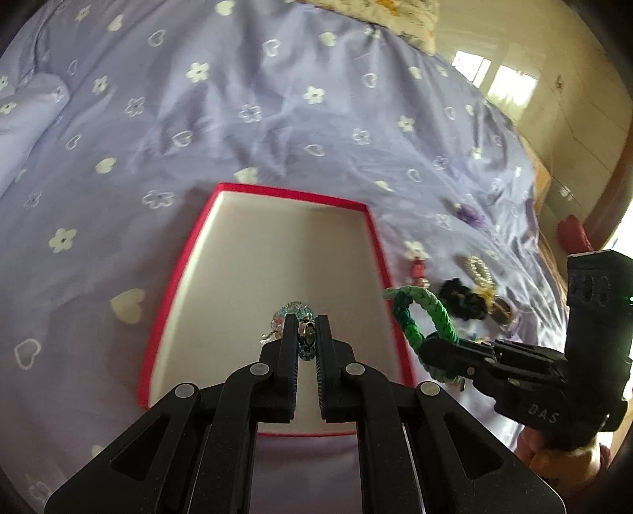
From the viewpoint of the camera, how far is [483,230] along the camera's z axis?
0.482 meters

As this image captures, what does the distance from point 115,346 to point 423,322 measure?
0.316 m

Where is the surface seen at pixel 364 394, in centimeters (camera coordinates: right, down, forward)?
(1.9, 4.2, 6.7)

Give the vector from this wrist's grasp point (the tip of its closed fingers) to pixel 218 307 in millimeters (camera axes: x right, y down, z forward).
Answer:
(-80, 9, 86)

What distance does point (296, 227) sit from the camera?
12.25 inches

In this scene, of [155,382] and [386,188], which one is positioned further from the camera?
[386,188]

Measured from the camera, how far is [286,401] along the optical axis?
68 millimetres

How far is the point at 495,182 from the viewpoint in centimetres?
56.8

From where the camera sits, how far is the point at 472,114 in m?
0.510

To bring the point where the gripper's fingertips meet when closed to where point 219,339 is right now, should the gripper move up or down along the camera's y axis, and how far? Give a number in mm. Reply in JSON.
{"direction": "down", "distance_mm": 34}

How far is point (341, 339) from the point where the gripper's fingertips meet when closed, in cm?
10.2

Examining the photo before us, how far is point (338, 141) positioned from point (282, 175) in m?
0.173

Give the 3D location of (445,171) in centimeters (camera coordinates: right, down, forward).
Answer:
(38.3, -24.3, 55.5)

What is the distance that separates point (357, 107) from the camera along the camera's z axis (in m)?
0.465

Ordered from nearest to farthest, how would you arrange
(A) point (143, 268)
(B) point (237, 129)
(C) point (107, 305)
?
(C) point (107, 305) → (A) point (143, 268) → (B) point (237, 129)

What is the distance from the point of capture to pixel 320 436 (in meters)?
0.140

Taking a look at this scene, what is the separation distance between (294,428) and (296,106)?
0.516 metres

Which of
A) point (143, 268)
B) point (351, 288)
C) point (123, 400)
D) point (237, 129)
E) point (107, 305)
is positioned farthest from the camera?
point (237, 129)

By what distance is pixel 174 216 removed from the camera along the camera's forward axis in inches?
10.38

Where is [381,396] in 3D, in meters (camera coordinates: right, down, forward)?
(0.024, 0.042, 0.065)

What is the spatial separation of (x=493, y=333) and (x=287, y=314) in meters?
0.332

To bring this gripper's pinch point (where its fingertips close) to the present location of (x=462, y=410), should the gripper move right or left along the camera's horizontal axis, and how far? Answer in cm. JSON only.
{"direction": "right", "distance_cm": 4.8}

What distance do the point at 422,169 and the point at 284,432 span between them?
601 millimetres

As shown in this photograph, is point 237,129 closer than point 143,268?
No

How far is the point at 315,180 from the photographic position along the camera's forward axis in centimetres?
38.1

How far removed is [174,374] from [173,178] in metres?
0.269

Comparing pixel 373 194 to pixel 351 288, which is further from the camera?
pixel 373 194
